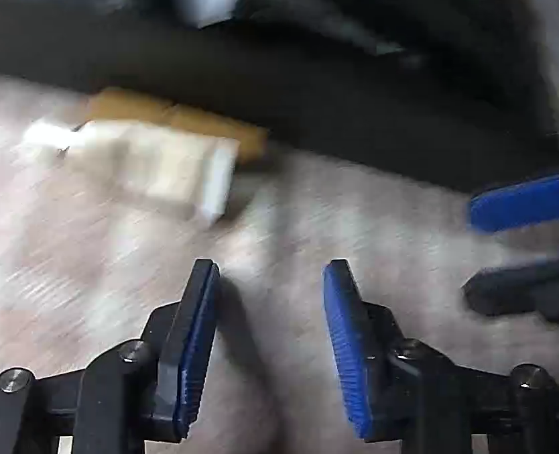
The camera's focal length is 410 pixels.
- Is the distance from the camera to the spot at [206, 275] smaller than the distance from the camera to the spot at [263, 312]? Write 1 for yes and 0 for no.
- 1
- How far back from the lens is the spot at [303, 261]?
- approx. 15.7 centimeters
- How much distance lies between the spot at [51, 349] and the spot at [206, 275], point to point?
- approx. 6.3 centimeters
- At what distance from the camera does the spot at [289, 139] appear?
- approx. 16.2 centimeters
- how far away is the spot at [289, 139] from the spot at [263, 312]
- approx. 6.8 centimeters
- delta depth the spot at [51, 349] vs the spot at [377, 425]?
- approx. 4.9 centimeters
